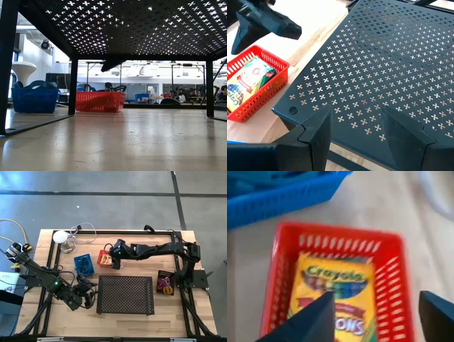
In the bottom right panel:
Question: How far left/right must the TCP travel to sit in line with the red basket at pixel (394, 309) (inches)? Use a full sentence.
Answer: The TCP must translate sideways to align with the red basket at pixel (394, 309), by 0.8 in to the right.

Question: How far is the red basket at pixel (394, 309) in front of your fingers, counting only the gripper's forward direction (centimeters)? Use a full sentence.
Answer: Along where the gripper points, the separation between its tips and the red basket at pixel (394, 309) is 8.1 cm.

